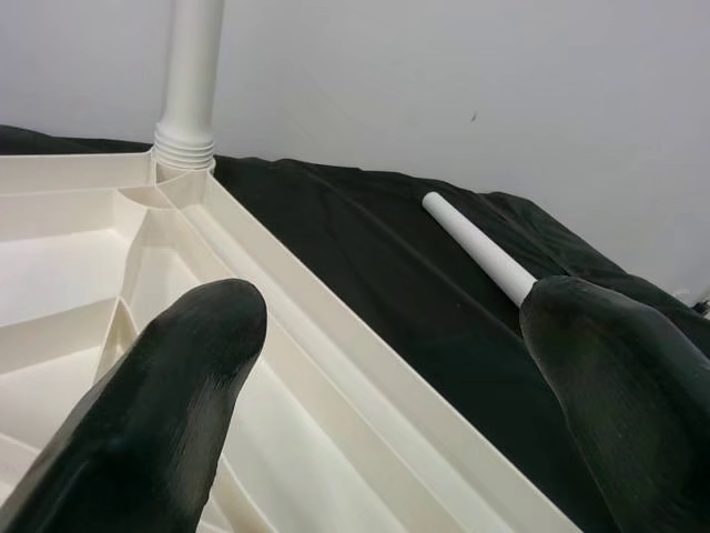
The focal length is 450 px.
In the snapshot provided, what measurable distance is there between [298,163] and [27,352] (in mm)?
328

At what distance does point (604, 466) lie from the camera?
0.241ft

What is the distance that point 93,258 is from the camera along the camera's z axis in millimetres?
298

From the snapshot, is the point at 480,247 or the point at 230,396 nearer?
the point at 230,396

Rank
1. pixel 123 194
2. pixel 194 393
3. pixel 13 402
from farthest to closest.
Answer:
pixel 123 194 > pixel 13 402 > pixel 194 393

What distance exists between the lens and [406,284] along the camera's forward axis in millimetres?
411

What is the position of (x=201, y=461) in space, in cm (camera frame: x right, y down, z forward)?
(-2.4, 3.0, 6.9)

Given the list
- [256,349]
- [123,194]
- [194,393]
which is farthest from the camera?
[123,194]

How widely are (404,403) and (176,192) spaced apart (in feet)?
0.76

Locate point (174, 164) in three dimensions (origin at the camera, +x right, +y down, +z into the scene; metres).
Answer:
(-0.138, -0.075, 0.336)

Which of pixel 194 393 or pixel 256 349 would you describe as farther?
pixel 256 349

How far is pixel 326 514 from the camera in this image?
21.7 centimetres

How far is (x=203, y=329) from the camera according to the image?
76mm

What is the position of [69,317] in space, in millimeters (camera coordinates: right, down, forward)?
(-154, 27, 238)

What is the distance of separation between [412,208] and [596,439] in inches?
19.15

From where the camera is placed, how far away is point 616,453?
0.235ft

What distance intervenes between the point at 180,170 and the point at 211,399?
1.000 feet

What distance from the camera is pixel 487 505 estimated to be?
22.5cm

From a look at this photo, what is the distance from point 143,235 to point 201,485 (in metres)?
0.29

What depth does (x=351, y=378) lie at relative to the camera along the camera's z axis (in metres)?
0.27

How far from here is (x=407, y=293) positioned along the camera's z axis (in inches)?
15.73

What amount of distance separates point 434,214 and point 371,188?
0.09 m

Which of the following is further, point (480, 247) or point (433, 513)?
point (480, 247)
